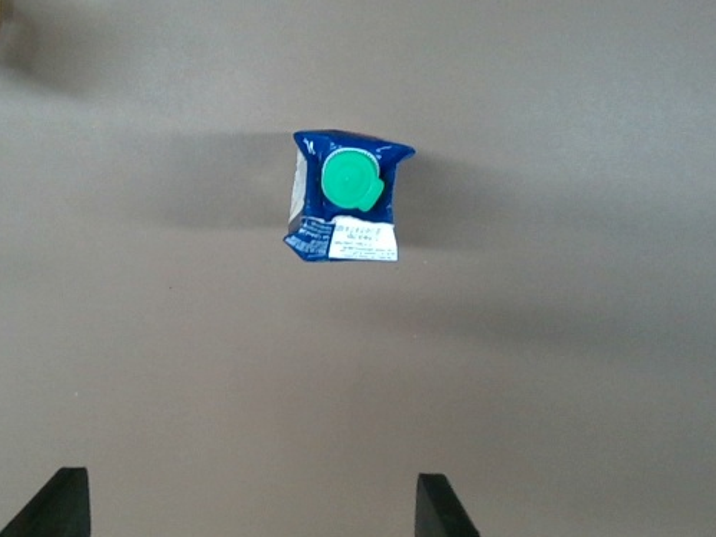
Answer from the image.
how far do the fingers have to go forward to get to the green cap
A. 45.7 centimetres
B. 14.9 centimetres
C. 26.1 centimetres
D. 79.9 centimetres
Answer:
B.
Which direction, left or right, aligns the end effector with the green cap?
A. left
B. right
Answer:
B.
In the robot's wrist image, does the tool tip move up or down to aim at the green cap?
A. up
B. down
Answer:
A.
